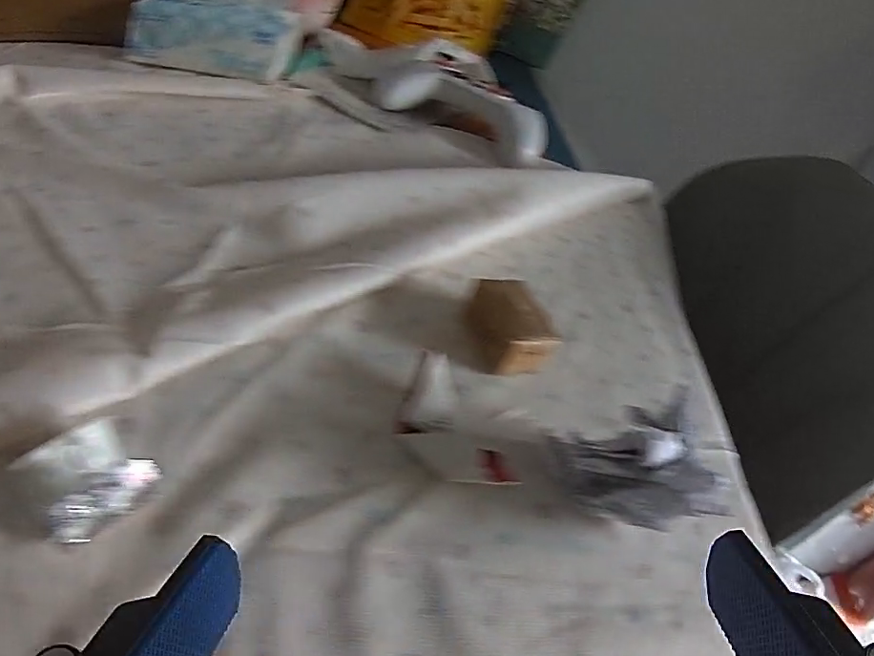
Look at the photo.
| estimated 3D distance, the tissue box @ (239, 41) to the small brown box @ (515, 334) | 33.3 centimeters |
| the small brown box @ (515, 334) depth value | 28.7 centimeters |
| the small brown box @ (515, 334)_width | 3.8 centimeters |
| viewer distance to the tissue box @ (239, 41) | 38.4 centimeters |
